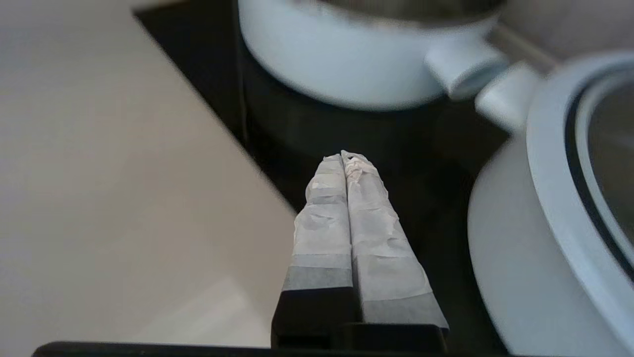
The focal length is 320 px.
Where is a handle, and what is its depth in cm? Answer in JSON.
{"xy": [505, 98], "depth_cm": 25.8}
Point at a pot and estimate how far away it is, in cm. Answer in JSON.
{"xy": [551, 213], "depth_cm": 18.3}
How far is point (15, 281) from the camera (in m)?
0.235
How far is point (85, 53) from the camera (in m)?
0.377
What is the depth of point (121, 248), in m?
0.255
